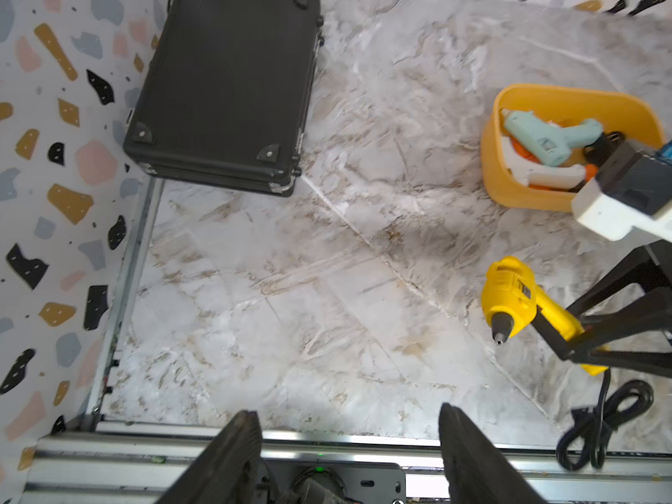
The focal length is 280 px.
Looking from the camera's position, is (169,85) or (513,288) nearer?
(513,288)

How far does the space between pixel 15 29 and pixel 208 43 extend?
0.181 m

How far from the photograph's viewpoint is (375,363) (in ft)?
1.150

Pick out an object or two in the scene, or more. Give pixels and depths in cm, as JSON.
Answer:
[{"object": "storage box", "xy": [563, 94], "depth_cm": 39.5}, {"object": "bench", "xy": [302, 283], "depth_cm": 37.8}, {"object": "flat black case", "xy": [222, 87], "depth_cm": 38.3}, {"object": "teal glue gun", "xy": [550, 135], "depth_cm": 38.0}]

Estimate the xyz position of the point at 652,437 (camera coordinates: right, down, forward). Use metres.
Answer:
(0.399, 0.218, 0.326)

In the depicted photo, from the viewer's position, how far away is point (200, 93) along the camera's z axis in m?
0.379

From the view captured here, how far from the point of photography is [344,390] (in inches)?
13.49

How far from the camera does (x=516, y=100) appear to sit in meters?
0.409

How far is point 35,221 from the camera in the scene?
31.8 centimetres

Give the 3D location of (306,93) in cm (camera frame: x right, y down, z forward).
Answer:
(-4.0, -20.3, 39.9)

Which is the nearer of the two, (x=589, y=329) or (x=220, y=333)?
(x=589, y=329)

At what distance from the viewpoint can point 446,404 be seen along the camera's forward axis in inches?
3.68

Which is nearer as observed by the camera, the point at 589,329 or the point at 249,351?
the point at 589,329

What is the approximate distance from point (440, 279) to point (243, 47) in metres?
0.399

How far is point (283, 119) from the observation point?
0.376m

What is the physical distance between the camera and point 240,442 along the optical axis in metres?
0.079

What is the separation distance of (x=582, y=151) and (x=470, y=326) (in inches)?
12.35

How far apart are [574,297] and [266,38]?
54.3 centimetres
